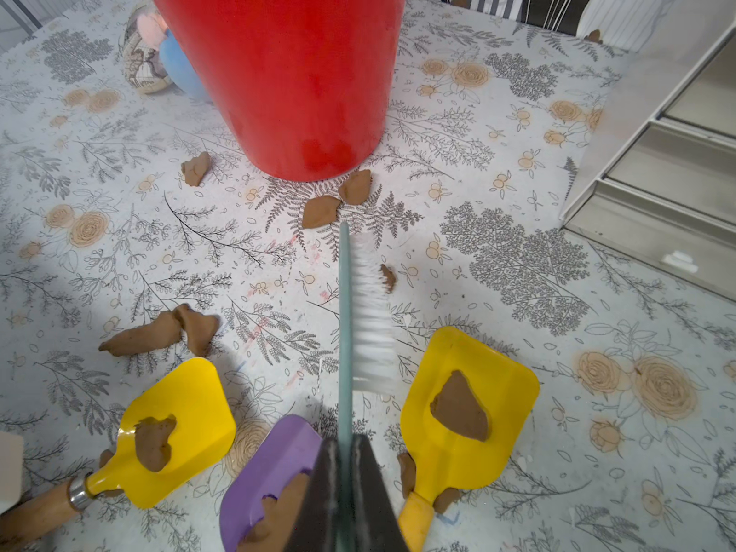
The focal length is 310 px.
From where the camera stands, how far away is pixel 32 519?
175 millimetres

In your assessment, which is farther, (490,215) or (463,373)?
(490,215)

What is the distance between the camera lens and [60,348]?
0.239m

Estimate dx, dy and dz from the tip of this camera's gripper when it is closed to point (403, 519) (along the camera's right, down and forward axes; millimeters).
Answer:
(27, 87, 94)

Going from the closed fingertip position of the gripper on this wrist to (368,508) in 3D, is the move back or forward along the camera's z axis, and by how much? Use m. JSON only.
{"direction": "back", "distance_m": 0.029}

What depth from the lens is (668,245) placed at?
0.804ft

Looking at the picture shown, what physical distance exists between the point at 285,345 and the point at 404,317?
3.84 inches

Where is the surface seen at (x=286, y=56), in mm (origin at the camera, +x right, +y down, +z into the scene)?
(-51, -126, 187)

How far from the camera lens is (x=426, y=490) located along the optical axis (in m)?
0.198

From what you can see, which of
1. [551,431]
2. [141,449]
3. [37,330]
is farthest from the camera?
[37,330]

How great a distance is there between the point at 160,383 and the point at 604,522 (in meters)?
0.301

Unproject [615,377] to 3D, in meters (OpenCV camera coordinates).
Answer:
(0.176, 0.068, 0.236)

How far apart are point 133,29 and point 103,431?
0.424 m

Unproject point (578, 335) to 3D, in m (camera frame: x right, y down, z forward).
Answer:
(0.159, 0.042, 0.248)

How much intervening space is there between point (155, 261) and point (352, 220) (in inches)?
7.32

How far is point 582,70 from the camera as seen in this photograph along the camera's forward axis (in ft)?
1.196

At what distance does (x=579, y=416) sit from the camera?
0.226 metres

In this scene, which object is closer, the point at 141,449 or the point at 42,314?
the point at 141,449

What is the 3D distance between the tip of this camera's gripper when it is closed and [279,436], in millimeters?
126

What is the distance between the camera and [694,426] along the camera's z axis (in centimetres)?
22.4

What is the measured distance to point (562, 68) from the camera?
367mm

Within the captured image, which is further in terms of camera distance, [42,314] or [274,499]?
[42,314]

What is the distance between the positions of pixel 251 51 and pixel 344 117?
0.267ft

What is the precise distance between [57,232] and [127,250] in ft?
0.270

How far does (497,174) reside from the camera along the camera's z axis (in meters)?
0.308

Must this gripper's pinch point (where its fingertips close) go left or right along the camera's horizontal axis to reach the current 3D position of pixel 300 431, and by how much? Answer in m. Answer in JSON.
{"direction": "left", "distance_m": 0.038}

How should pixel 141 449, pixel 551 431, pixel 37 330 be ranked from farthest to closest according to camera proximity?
pixel 37 330
pixel 551 431
pixel 141 449
